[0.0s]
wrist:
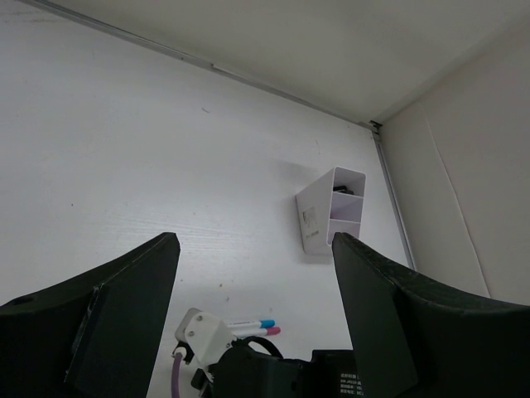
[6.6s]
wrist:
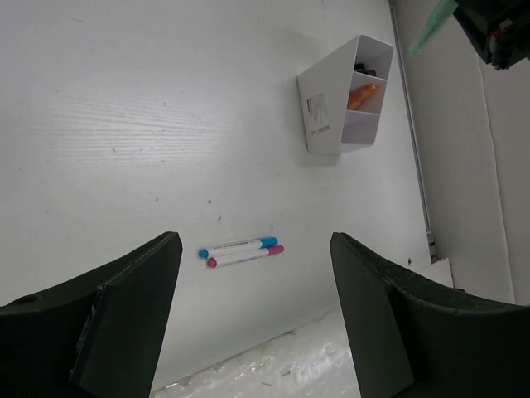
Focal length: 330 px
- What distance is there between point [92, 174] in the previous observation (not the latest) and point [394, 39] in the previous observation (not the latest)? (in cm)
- Approximately 71.4 cm.
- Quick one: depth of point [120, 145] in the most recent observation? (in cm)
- Approximately 36.9 cm.
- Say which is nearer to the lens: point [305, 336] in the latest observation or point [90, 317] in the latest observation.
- Point [90, 317] in the latest observation.
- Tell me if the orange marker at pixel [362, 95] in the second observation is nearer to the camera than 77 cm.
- Yep.
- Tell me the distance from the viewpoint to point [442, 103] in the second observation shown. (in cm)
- Approximately 78.4 cm.
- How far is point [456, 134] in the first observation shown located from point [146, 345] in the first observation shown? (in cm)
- Approximately 98.1 cm.
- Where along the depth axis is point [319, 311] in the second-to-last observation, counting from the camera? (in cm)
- Approximately 65.5 cm.
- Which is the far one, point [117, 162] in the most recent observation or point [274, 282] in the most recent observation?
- Point [274, 282] in the most recent observation.
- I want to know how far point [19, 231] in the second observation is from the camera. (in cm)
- Approximately 30.4 cm.
